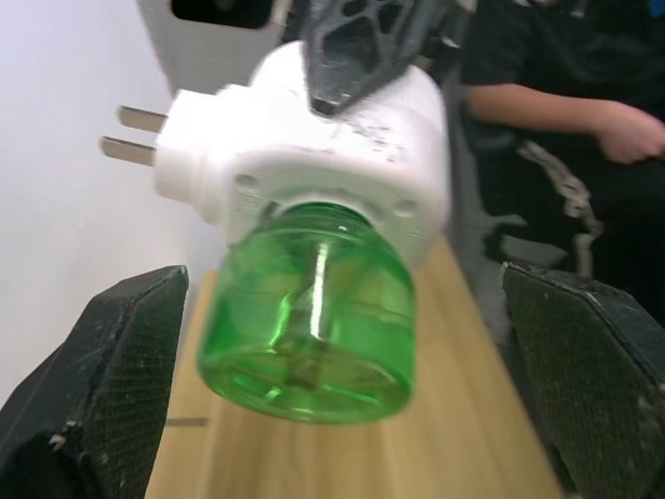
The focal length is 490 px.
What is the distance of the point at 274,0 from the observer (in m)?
0.17

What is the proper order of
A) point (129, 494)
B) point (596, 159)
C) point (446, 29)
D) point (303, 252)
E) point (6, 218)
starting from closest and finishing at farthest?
point (129, 494) → point (303, 252) → point (446, 29) → point (6, 218) → point (596, 159)

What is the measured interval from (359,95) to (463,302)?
407 millimetres

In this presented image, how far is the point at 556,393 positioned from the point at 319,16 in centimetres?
9.2

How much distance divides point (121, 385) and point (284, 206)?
50 millimetres

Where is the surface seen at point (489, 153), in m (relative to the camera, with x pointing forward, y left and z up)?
(0.952, -0.298, 0.184)

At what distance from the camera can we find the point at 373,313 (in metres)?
0.09

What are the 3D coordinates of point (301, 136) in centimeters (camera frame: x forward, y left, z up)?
(9.6, 0.6, 2.2)

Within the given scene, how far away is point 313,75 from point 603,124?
922mm

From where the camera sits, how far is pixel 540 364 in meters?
0.09

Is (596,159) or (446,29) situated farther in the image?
(596,159)

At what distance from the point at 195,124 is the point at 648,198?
1001 millimetres

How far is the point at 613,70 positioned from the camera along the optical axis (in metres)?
0.91

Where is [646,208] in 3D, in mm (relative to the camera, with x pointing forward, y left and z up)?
(907, -565, 75)

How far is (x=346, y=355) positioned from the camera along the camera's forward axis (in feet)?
0.28

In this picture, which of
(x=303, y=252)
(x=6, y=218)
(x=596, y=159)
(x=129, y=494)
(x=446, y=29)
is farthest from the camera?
(x=596, y=159)

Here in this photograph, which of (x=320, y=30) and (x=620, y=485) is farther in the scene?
(x=320, y=30)

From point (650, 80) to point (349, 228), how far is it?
41.14 inches

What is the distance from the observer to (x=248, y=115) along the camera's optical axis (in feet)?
0.33

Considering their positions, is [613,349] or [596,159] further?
[596,159]

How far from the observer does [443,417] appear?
0.38 meters

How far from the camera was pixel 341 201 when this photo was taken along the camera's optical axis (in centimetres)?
10.2

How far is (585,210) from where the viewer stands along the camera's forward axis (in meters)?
0.93
